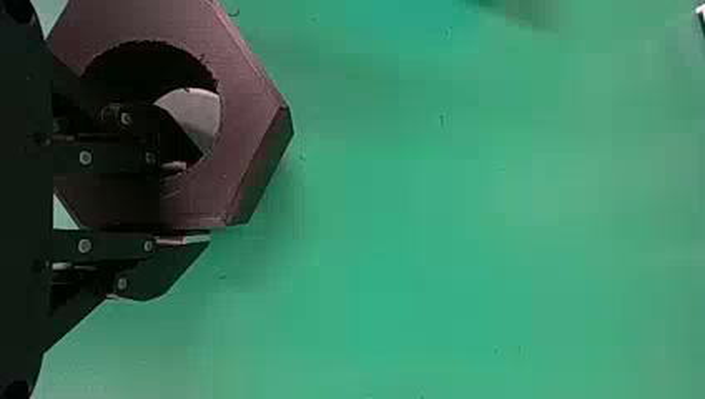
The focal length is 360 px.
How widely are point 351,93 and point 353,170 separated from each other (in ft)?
0.176

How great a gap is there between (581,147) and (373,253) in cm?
23.1

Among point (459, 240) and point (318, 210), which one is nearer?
point (318, 210)

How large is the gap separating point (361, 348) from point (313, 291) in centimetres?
4.2

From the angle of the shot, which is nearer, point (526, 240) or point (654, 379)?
point (526, 240)

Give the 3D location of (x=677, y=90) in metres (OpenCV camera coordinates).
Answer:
(0.370, -0.129, 0.407)

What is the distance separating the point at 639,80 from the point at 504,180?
248 mm

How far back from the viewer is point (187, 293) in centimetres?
17.6

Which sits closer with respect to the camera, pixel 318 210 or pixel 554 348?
pixel 318 210

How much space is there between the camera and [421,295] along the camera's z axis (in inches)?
8.83

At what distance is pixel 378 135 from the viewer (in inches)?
9.40

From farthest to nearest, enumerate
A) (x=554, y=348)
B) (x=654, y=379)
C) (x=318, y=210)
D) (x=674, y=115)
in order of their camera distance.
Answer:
(x=674, y=115) → (x=654, y=379) → (x=554, y=348) → (x=318, y=210)

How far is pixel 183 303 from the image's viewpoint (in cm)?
17.4

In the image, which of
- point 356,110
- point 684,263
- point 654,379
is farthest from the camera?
point 684,263

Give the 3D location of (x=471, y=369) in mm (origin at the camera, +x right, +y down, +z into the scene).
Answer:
(74, 106, 226)

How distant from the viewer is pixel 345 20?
0.250 m

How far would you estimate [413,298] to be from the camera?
0.222 metres

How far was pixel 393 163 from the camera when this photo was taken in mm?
238

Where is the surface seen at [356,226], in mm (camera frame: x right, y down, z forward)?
(2, 15, 218)

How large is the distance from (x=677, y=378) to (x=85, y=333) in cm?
42.8

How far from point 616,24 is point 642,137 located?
13.2 cm

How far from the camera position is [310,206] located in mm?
209

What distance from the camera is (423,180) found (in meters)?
0.244
